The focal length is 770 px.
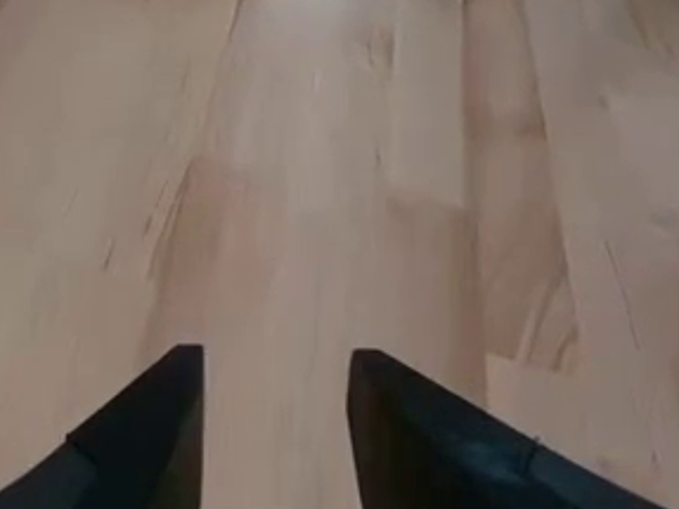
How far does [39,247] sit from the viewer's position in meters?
0.28

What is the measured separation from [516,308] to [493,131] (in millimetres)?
121

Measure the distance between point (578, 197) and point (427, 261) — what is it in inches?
4.57

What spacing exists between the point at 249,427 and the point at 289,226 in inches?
3.96

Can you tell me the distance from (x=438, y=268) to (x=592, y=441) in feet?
0.31

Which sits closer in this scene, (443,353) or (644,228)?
(443,353)

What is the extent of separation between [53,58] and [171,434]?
320 millimetres

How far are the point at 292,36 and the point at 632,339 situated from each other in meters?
0.23

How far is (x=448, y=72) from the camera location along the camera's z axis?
1.508 feet

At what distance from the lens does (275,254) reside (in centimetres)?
32.6

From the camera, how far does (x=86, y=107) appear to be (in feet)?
1.11

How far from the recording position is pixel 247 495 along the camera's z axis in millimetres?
257

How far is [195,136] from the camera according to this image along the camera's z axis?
35.1 cm

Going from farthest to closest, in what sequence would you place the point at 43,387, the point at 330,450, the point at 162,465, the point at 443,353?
the point at 443,353 > the point at 330,450 > the point at 43,387 > the point at 162,465

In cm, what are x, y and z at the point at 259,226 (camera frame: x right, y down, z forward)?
(-3.6, -1.2, 33.3)

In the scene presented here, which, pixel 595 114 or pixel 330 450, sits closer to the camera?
pixel 330 450

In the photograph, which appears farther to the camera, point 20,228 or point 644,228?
point 644,228

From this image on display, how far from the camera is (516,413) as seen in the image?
12.73 inches

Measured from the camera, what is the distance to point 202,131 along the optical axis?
1.167 feet

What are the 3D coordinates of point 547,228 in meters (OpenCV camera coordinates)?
(0.102, -0.013, 0.403)

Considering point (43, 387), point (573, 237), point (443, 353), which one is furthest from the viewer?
point (573, 237)

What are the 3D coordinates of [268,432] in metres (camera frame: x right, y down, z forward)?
(-0.026, 0.064, 0.274)

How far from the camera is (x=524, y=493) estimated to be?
0.226 feet
